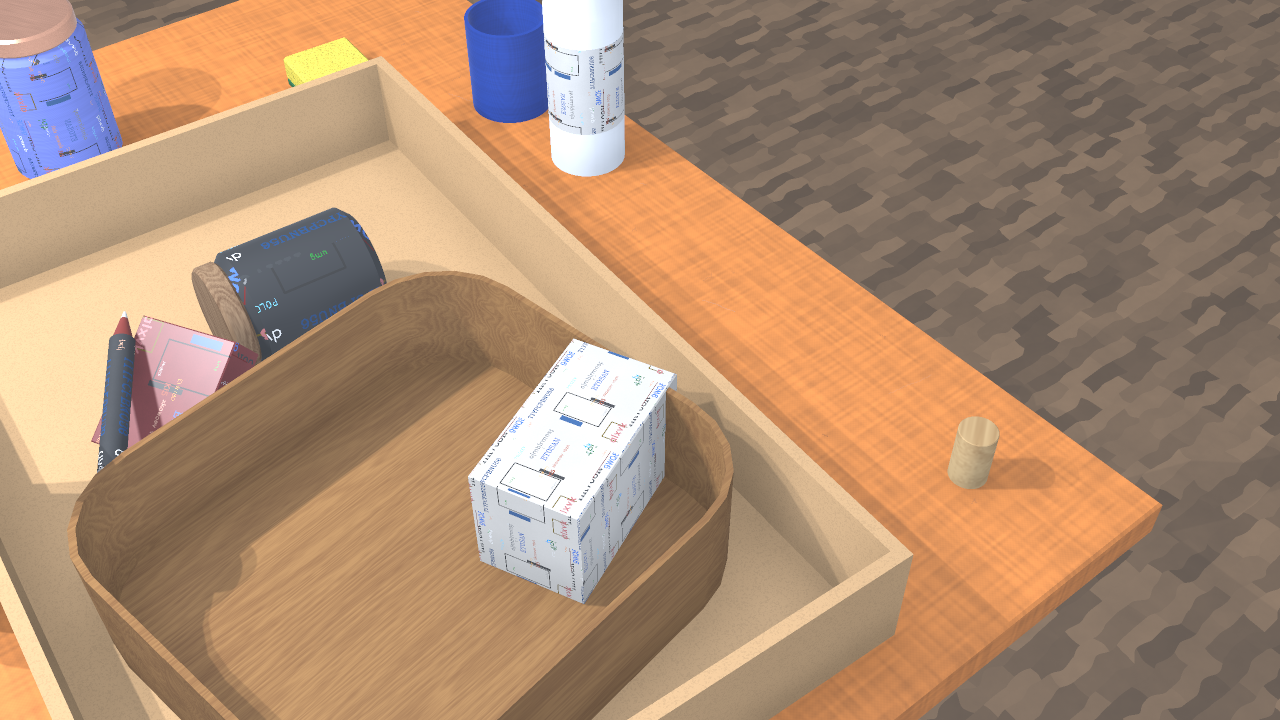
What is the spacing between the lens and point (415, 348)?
0.88 metres

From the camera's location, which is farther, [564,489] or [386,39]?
[386,39]

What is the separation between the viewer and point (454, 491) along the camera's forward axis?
810 millimetres

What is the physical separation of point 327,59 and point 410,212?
203mm

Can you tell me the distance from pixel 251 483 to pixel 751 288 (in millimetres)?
373

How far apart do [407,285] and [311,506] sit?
0.15m

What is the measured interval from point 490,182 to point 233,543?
0.31 m

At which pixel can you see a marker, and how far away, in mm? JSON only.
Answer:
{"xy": [117, 394], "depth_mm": 784}

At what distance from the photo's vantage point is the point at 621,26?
38.52 inches

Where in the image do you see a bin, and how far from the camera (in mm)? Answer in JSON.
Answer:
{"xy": [371, 535], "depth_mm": 786}

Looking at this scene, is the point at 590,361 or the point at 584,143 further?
the point at 584,143

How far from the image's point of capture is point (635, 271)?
966mm

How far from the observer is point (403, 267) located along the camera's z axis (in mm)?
965

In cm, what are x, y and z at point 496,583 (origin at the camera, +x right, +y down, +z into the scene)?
(-8.3, 13.0, 76.1)

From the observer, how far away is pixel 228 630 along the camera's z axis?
73.8 centimetres

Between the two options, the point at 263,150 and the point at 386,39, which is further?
the point at 386,39

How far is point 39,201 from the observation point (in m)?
0.93

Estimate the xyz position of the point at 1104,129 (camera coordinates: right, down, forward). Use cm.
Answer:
(82.2, -40.8, 232.0)

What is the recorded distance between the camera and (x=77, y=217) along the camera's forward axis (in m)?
0.95
